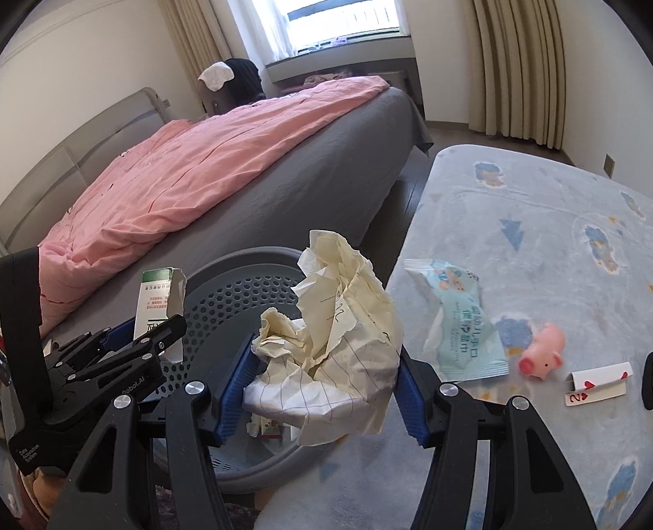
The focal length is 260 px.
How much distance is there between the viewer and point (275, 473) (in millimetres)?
129

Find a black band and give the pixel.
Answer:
(647, 380)

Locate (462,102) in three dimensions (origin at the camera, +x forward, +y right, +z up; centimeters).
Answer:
(139.9, 96.6, 116.4)

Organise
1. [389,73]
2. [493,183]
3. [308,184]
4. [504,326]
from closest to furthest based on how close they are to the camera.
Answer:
[504,326] < [493,183] < [308,184] < [389,73]

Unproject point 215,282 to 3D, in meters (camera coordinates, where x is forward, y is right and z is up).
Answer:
(0.319, -0.145, -0.022)

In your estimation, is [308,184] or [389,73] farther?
[389,73]

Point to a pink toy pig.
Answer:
[542,349]

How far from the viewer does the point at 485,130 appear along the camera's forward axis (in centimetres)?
135.8

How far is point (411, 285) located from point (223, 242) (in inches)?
10.52

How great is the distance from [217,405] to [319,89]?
100.5 centimetres

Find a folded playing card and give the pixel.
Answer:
[597,383]

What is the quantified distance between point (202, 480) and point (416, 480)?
0.502 ft

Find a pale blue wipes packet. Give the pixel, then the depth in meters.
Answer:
(457, 323), 0.164 meters

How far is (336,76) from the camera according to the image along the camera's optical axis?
179.5 cm

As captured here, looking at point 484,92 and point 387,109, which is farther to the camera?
point 484,92

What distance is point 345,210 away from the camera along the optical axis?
58.1cm

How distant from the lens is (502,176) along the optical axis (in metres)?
0.325

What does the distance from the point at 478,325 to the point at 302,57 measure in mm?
2537

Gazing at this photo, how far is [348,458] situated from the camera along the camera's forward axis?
143 mm

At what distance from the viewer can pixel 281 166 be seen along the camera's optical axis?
18.29 inches

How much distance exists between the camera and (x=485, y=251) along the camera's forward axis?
23.9cm

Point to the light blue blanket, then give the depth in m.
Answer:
(534,251), 0.219 m
